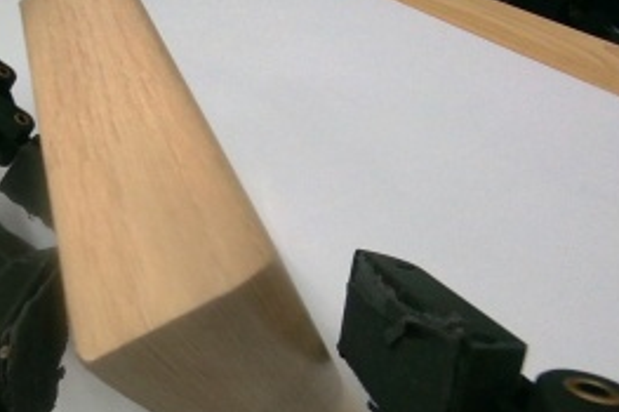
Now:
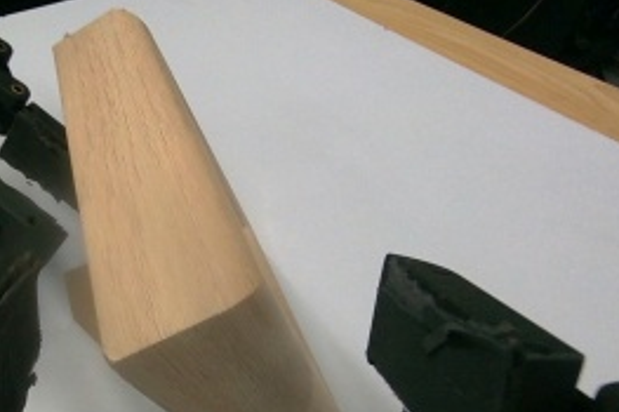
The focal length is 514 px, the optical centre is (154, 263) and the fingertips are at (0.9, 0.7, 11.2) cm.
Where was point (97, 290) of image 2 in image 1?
[68, 275]
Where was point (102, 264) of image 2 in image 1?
[74, 242]
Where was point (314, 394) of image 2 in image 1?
[332, 389]
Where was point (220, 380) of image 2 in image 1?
[226, 378]
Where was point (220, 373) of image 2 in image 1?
[223, 369]
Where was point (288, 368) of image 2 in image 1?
[306, 361]
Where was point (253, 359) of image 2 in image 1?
[265, 350]
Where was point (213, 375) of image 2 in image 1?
[215, 372]
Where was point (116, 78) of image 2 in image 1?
[90, 28]
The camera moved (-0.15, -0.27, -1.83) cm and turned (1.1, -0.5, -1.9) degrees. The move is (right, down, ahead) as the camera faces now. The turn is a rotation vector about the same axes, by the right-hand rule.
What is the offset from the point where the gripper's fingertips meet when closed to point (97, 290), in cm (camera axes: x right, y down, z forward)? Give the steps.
Same point in image 1: (68, 275)
Lens distortion: small
With the camera's turn undone = (68, 275) rotated by (-1.1, 0.5, 1.9) degrees = (72, 282)
Parallax in x = 72 - 97 = -25 px
Pixels from centre = 72 - 154 = -82 px
Depth = (focal length * move right - pixels from centre * move ahead) / parallax = (514 * (-0.15) - (-82) * (-1.83)) / (-25) = (-77.1 - 150.06) / (-25) = -227.16 / (-25) = 9.1 cm
Right of the camera = (x - centre x) * depth / focal length = (97 - 154) * 9.1 / 514 = -1.0 cm
Down from the camera = (y - centre y) * depth / focal length = (290 - 263) * 9.1 / 514 = 0.5 cm
From the fingertips = (right, down, depth) - fingertips = (-1.0, 0.5, 9.1) - (0.9, 0.7, 11.2) = (-1.9, -0.2, -2.1) cm
Between the fingers? yes
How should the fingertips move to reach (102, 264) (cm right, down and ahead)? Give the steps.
Same point in image 1: (74, 242)
Lens distortion: small
With the camera's turn undone = (74, 242) rotated by (-1.1, 0.5, 1.9) degrees = (79, 249)
Parallax in x = 79 - 102 = -23 px
Pixels from centre = 79 - 154 = -75 px
Depth = (focal length * move right - pixels from centre * move ahead) / parallax = (514 * (-0.15) - (-75) * (-1.83)) / (-23) = (-77.1 - 137.25) / (-23) = -214.35 / (-23) = 9.3 cm
Right of the camera = (x - centre x) * depth / focal length = (102 - 154) * 9.3 / 514 = -0.9 cm
Down from the camera = (y - centre y) * depth / focal length = (264 - 263) * 9.3 / 514 = 0.0 cm
From the fingertips = (right, down, depth) - fingertips = (-0.9, 0.0, 9.3) - (0.9, 0.7, 11.2) = (-1.8, -0.7, -1.9) cm
Between the fingers? maybe
